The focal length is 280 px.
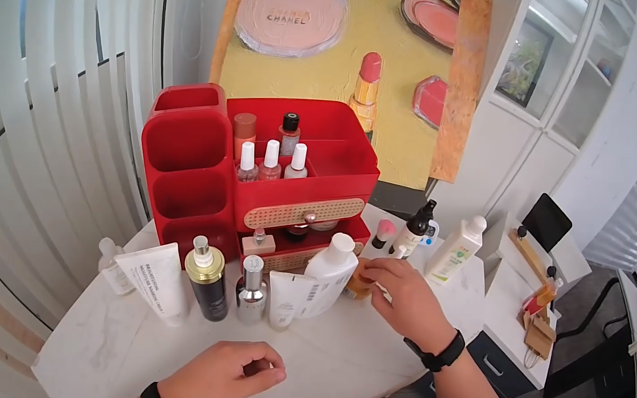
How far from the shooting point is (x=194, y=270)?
0.913 feet

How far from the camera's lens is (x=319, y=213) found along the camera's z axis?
0.420 m

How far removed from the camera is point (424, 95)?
920mm

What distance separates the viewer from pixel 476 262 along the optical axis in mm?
592

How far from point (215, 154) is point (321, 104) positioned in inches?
9.27

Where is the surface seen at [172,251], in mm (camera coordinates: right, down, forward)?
(-155, 52, 257)

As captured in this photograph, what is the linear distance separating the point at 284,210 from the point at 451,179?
92.8 cm

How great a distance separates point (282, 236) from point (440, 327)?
29.2cm

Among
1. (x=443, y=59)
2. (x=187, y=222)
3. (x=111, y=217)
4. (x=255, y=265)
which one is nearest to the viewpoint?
(x=255, y=265)

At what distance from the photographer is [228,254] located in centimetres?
44.5

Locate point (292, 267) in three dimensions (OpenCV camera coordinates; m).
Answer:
(-0.042, 0.108, 0.423)

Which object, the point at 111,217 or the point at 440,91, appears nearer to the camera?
the point at 111,217

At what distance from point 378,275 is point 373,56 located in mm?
790

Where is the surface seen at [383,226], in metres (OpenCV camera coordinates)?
(0.124, 0.052, 0.515)

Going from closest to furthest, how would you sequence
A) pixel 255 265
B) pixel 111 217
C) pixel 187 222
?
1. pixel 255 265
2. pixel 187 222
3. pixel 111 217

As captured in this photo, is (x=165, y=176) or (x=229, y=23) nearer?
(x=165, y=176)

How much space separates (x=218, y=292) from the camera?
311 millimetres

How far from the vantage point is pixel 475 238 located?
17.12 inches

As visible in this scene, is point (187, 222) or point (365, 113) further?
point (365, 113)

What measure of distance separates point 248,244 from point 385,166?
68.5 centimetres

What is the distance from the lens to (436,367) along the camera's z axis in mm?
298

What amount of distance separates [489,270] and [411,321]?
932 millimetres

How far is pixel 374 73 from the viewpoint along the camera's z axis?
87.4 cm
